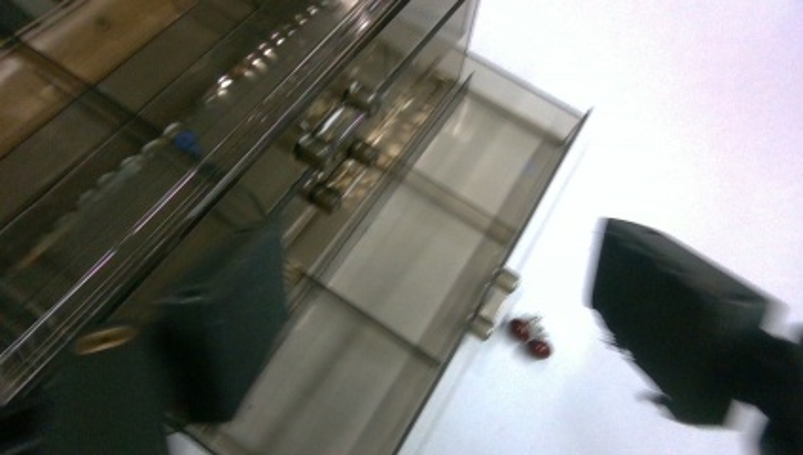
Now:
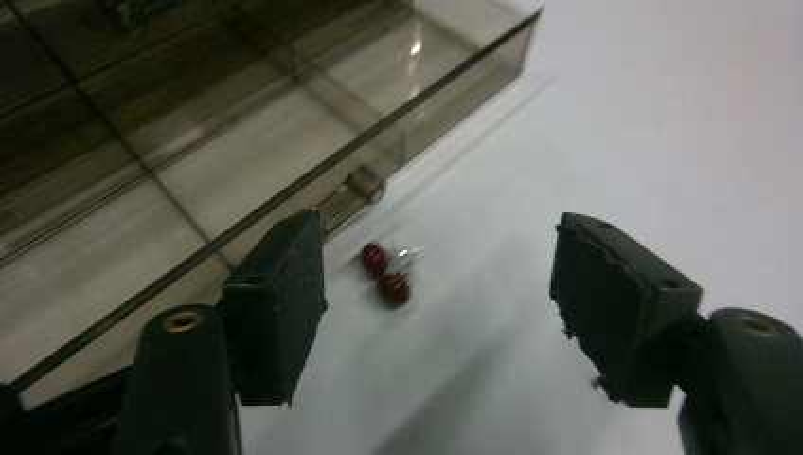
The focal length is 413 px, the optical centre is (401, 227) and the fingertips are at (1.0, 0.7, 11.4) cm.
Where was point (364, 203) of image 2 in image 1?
[508, 294]
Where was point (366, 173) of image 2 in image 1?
[508, 273]
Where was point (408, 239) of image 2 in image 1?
[530, 306]
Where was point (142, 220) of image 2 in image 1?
[333, 331]
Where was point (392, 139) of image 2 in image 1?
[514, 238]
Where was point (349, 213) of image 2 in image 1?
[498, 302]
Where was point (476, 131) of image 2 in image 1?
[552, 205]
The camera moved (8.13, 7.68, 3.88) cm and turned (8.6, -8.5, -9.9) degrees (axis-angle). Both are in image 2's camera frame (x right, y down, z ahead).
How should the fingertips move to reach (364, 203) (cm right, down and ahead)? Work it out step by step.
Match in image 1: (508, 294)
Lens distortion: small
Without the rotation = (508, 294) rotated by (-8.6, 8.5, 9.9) degrees = (562, 390)
Parallax in x = 562 − 364 = 198 px
Pixels from centre = 562 − 401 = 161 px
Depth = (focal length × move right − pixels from centre × move ahead) ÷ parallax = (413 × 8.13 − 161 × 3.88) ÷ 198 = (3357.69 − 624.68) ÷ 198 = 2733.01 ÷ 198 = 13.8 cm
Right of the camera = (x − centre x) × depth ÷ focal length = (364 − 401) × 13.8 ÷ 413 = -1.2 cm
Down from the camera = (y − centre y) × depth ÷ focal length = (203 − 227) × 13.8 ÷ 413 = -0.8 cm
Offset = (right, down, depth) − fingertips = (-1.2, -0.8, 13.8) − (1.0, 0.7, 11.4) = (-2.2, -1.5, 2.4) cm
If I closed now, would that point be between the fingertips? no
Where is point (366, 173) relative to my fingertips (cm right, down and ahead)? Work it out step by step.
Match in image 1: (508, 273)
Lens distortion: small
Without the rotation = (508, 273) rotated by (-8.6, 8.5, 9.9) degrees = (565, 366)
Parallax in x = 565 − 366 = 199 px
Pixels from centre = 565 − 401 = 164 px
Depth = (focal length × move right − pixels from centre × move ahead) ÷ parallax = (413 × 8.13 − 164 × 3.88) ÷ 199 = (3357.69 − 636.32) ÷ 199 = 2721.37 ÷ 199 = 13.7 cm
Right of the camera = (x − centre x) × depth ÷ focal length = (366 − 401) × 13.7 ÷ 413 = -1.2 cm
Down from the camera = (y − centre y) × depth ÷ focal length = (173 − 227) × 13.7 ÷ 413 = -1.8 cm
Offset = (right, down, depth) − fingertips = (-1.2, -1.8, 13.7) − (1.0, 0.7, 11.4) = (-2.2, -2.5, 2.3) cm
If I closed now, would that point be between the fingertips? no
